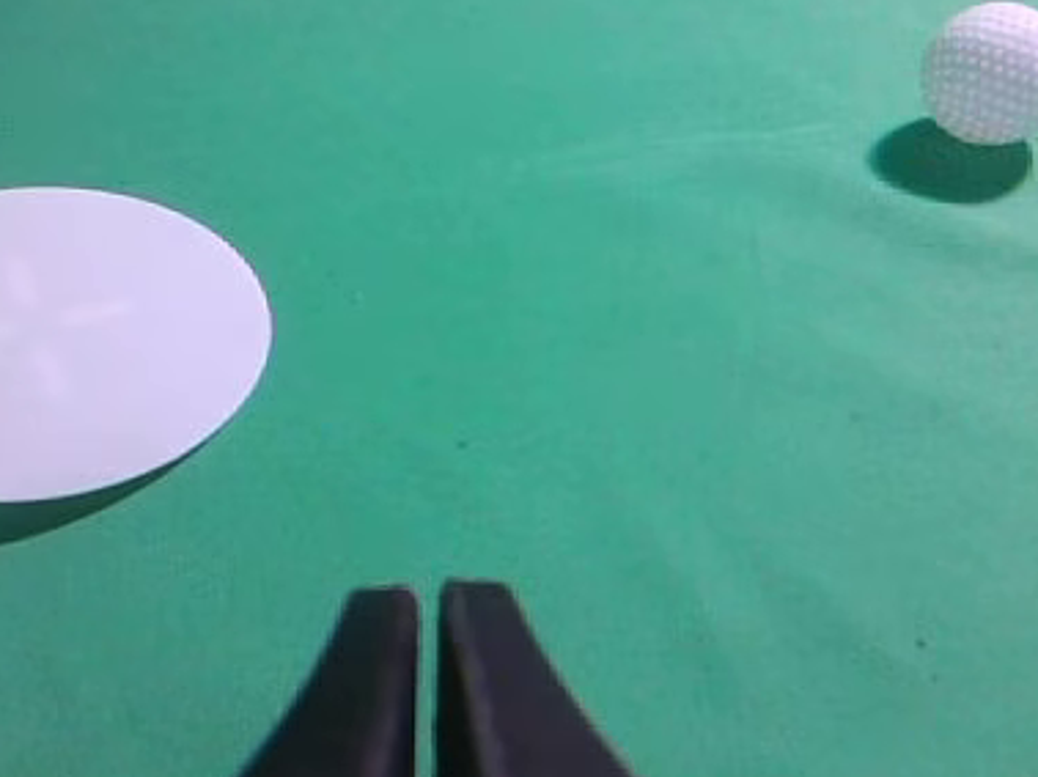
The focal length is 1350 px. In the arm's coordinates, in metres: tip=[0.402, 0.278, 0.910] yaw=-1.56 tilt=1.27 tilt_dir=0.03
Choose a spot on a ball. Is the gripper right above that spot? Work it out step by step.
Ball: at (998, 75)
Spot straight below the gripper: below the picture
Error right in the picture ≈ 0.151 m
Error up in the picture ≈ 0.262 m
Picture right, in the arm's axes = (cos(yaw), sin(yaw)) = (cos(-1.56), sin(-1.56)) = (0.011, -1.000)
Picture up, in the arm's axes = (-sin(yaw), cos(yaw)) = (1.000, 0.011)
Move = error right * picture right + error up * picture up = 0.151 * (0.011, -1.000) + 0.262 * (1.000, 0.011) = (0.264, -0.148) m
Goal = tip + move = (0.402, 0.278) + (0.264, -0.148) = (0.666, 0.130) m
Distance to move = sqrt(0.264^2 + (-0.148)^2) = 0.303 m
Lined up (within 0.02 m)? 0.303 >= 0.02, so no
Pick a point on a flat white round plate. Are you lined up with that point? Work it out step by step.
Flat white round plate: at (26, 344)
Spot straight below the gripper: below the picture
Error right in the picture ≈ -0.107 m
Error up in the picture ≈ 0.189 m
Picture right, in the arm's axes = (cos(yaw), sin(yaw)) = (cos(-1.56), sin(-1.56)) = (0.011, -1.000)
Picture up, in the arm's axes = (-sin(yaw), cos(yaw)) = (1.000, 0.011)
Move = error right * picture right + error up * picture up = -0.107 * (0.011, -1.000) + 0.189 * (1.000, 0.011) = (0.188, 0.109) m
Goal = tip + move = (0.402, 0.278) + (0.188, 0.109) = (0.590, 0.387) m
Distance to move = sqrt(0.188^2 + 0.109^2) = 0.217 m
Lined up (within 0.02 m)? 0.217 >= 0.02, so no
